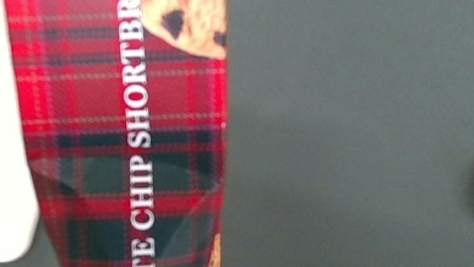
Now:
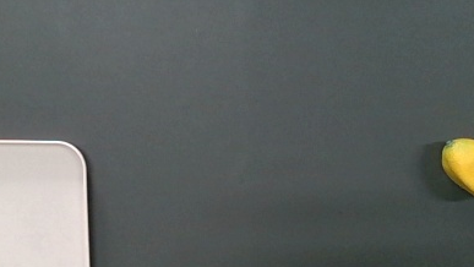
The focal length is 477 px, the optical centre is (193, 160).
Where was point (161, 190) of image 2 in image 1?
hidden
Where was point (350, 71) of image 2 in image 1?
[444, 34]
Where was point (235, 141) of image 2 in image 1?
[276, 70]
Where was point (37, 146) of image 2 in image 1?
out of view
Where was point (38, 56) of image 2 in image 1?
out of view
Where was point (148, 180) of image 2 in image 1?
hidden
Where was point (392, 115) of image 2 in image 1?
[466, 105]
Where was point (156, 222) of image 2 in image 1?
hidden
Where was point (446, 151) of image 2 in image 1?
out of view
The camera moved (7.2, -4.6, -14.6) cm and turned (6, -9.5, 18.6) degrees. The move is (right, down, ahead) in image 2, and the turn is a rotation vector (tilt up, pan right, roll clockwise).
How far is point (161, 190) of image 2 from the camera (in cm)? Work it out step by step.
Match in image 1: hidden, so can't triangulate
Depth by eye: about 58.3 cm
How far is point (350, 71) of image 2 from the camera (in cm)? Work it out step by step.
Match in image 1: (444, 34)
Lens distortion: small
With the camera's turn undone = (444, 34) rotated by (-6, 9.5, -18.6) degrees = (492, -15)
Shift in x = 492 - 350 = 142 px
Pixels from centre = 492 - 193 = 299 px
Depth = (focal length * move right - pixels from centre * move ahead) / shift = (477 * 7.2 - 299 * (-14.6)) / 142 = (3434.4 - (-4365.4)) / 142 = 7799.8 / 142 = 54.9 cm
